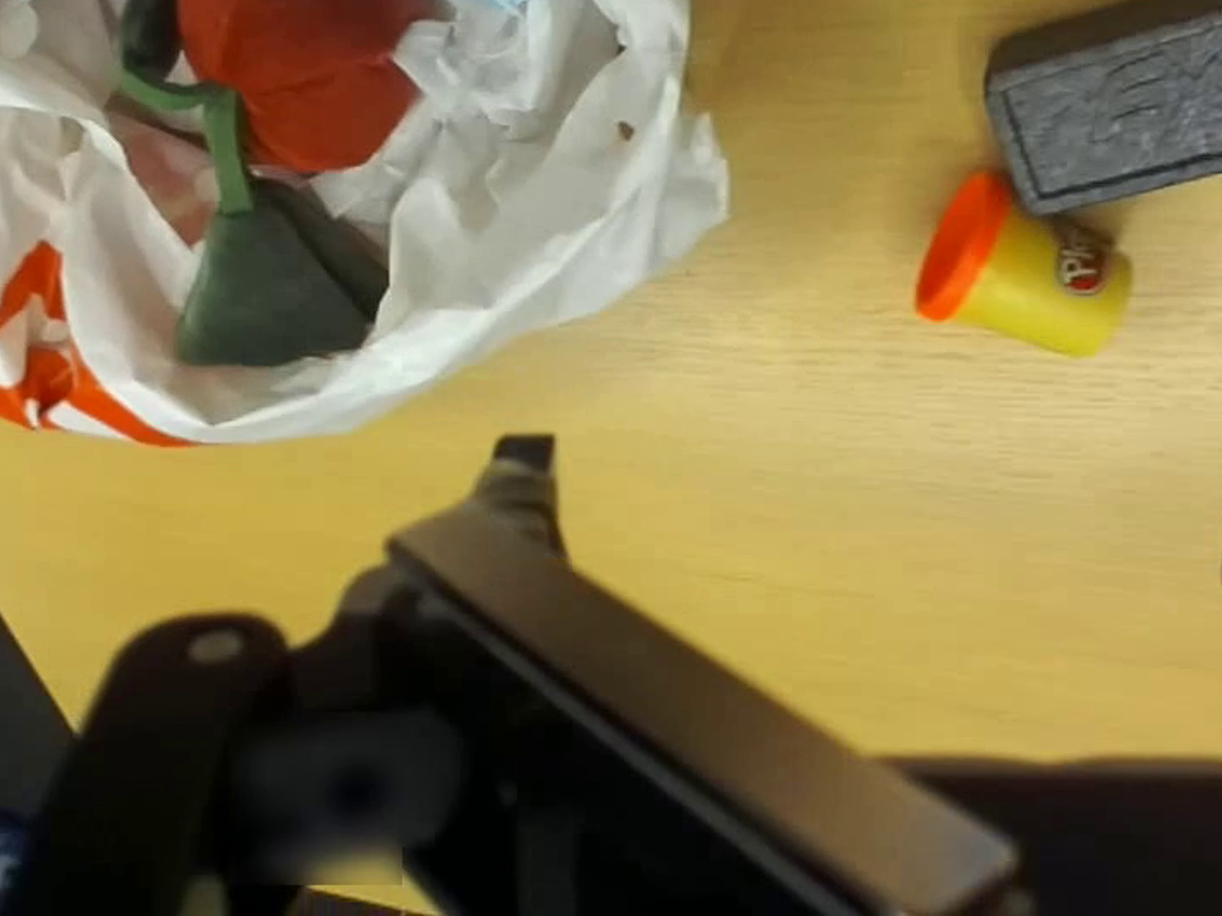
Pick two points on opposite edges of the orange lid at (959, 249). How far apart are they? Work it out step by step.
True span ≈ 5.1 cm
Opposite edges: (928, 319), (995, 172)
Apparent span = √((995 - 928)² + (319 - 172)²) = 162 px
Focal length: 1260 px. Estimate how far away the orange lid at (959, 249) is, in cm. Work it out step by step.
Distance = focal length · true span / apparent span = 1260 · 5.1 / 162 = 39.7 cm
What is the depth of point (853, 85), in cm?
42.7
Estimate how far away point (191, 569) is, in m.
0.727
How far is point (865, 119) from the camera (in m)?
0.432
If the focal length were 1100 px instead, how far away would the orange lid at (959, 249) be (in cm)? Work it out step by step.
Distance = focal length · true span / apparent span = 1100 · 5.1 / 162 = 34.6 cm
